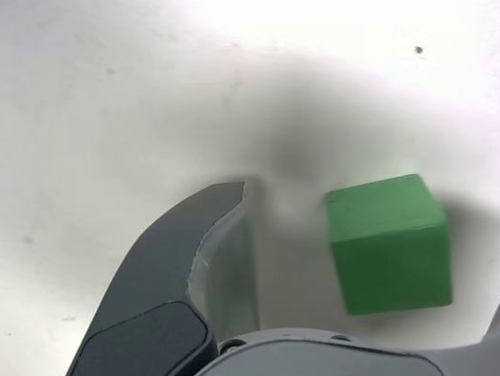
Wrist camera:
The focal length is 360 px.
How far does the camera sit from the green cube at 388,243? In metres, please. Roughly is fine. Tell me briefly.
Roughly 0.13 meters from the viewpoint.
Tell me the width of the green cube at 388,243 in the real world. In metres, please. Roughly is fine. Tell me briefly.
Somewhere near 0.04 meters.
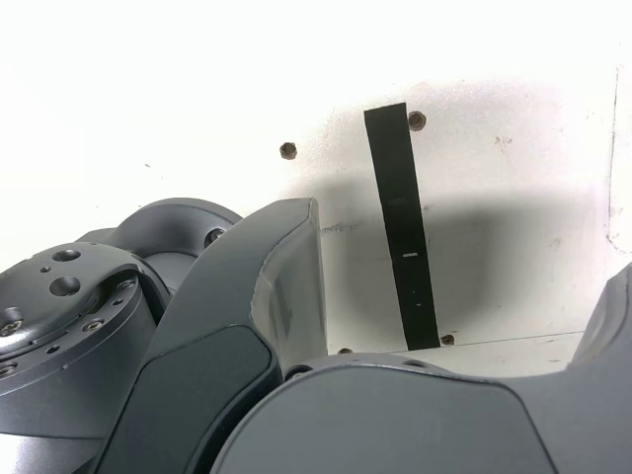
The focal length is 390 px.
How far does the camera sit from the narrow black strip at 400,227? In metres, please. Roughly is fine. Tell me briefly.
Roughly 0.21 meters from the viewpoint.
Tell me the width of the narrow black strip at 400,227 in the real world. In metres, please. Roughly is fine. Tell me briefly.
Somewhere near 0.02 meters.
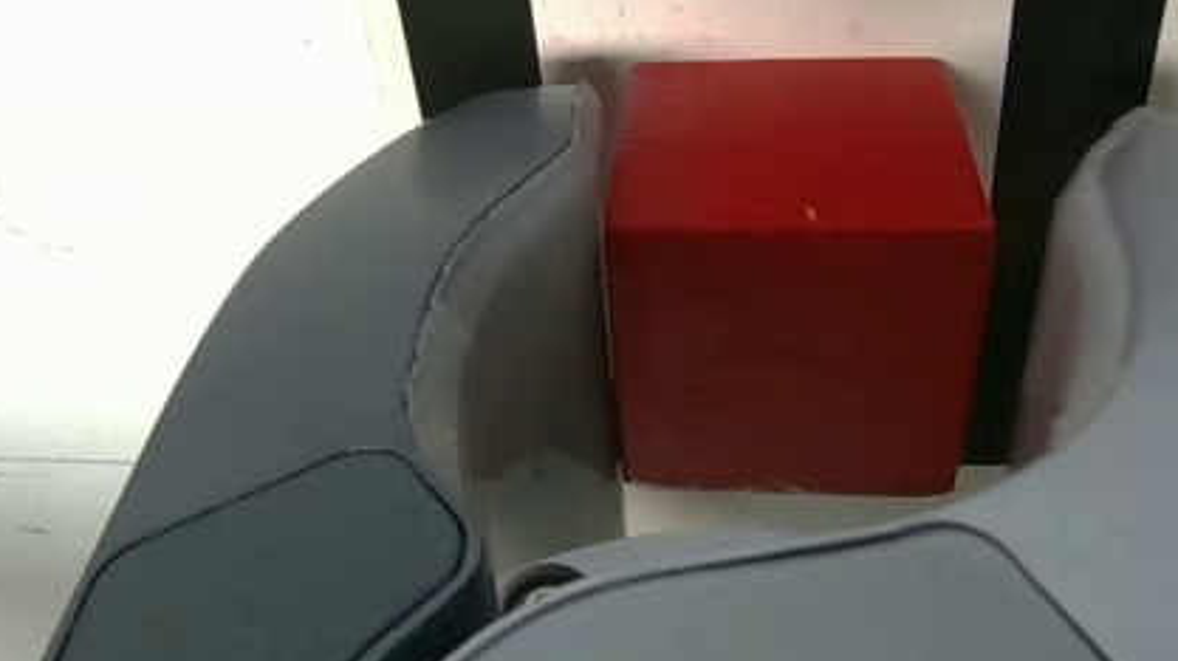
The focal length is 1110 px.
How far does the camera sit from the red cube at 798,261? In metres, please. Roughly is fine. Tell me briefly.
Roughly 0.11 meters from the viewpoint.
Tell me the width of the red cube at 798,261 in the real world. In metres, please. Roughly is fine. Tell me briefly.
Somewhere near 0.04 meters.
